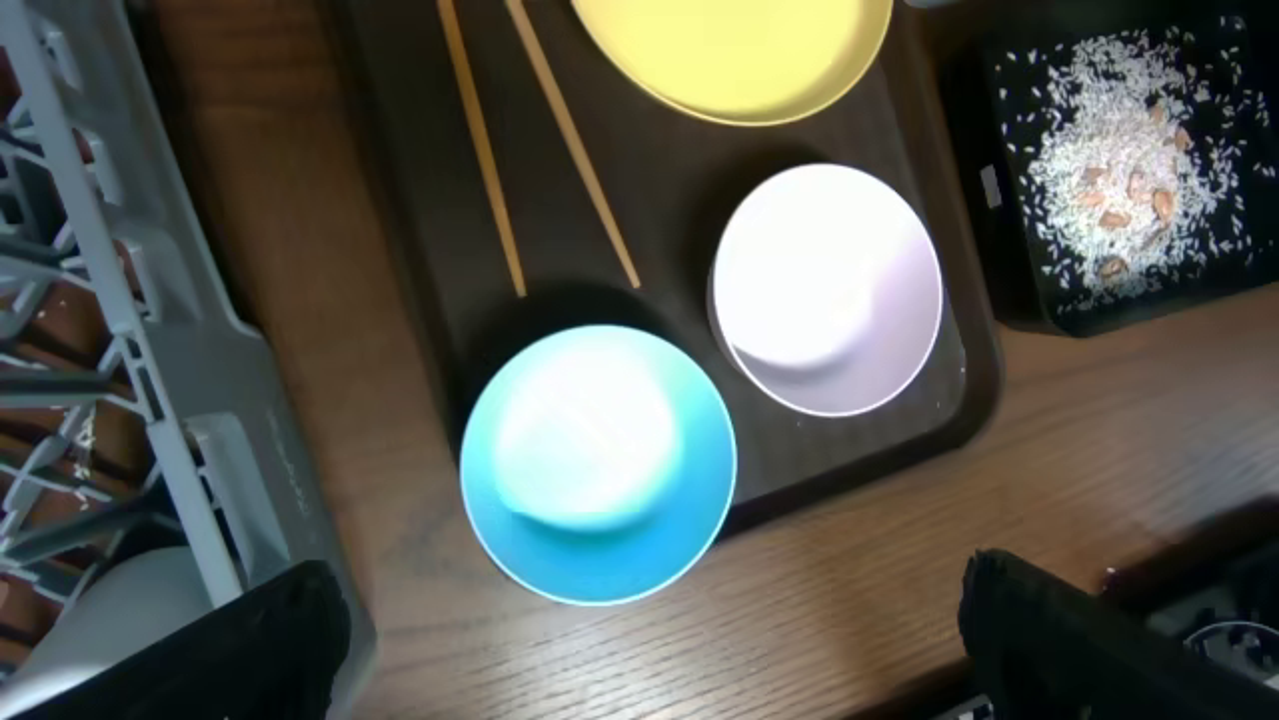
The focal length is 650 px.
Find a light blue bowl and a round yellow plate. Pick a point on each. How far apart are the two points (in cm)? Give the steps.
Light blue bowl: pixel (596, 441), depth ≈ 32.3 cm
Round yellow plate: pixel (744, 61), depth ≈ 34.8 cm
Gap across the image ≈ 21.5 cm
Depth gap = 34.8 - 32.3 = 2.5 cm
Total distance = sqrt(gap across the image^2 + depth gap^2) = sqrt(21.5^2 + 2.5^2) = 21.6 cm
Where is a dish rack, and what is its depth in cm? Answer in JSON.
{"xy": [184, 369], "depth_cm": 21.0}
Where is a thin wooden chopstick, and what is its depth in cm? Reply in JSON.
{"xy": [566, 123], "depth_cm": 32.7}
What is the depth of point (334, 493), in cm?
29.9
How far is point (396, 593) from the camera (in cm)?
30.4
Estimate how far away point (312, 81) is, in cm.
30.2
